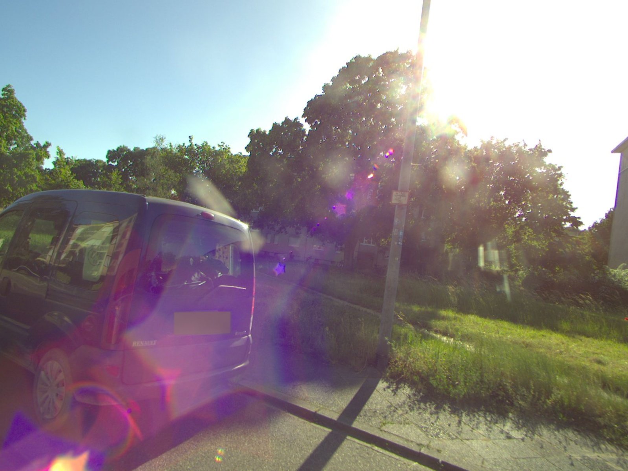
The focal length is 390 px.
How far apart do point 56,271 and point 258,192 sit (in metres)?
26.3

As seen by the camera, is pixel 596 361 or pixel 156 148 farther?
pixel 156 148

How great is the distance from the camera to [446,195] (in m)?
24.6

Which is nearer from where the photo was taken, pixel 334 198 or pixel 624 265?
pixel 334 198

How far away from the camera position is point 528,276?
33.4 metres

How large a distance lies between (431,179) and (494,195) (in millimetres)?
10736

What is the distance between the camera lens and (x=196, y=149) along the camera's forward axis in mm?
42523

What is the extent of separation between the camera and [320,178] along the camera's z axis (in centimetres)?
2548

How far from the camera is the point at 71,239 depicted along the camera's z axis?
299 cm

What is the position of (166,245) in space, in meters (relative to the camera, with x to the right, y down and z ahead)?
(-1.07, 0.07, 2.77)

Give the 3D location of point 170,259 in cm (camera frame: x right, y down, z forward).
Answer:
(-104, 17, 275)

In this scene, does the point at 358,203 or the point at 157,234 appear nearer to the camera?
the point at 157,234

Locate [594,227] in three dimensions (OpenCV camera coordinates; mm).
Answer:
(41359, -1184, 59210)

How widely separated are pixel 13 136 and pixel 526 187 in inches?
1954

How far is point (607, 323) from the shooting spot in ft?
40.0

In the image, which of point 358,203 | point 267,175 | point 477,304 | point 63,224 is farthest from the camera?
point 267,175

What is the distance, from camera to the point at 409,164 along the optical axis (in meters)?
5.49

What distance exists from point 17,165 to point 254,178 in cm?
2904

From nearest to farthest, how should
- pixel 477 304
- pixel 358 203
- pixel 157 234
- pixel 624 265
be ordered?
pixel 157 234 → pixel 477 304 → pixel 358 203 → pixel 624 265

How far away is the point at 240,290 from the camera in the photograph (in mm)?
3412

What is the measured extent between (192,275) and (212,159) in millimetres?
42367

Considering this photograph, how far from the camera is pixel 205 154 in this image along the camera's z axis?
39.5 meters

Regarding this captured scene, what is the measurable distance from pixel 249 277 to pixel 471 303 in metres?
11.5
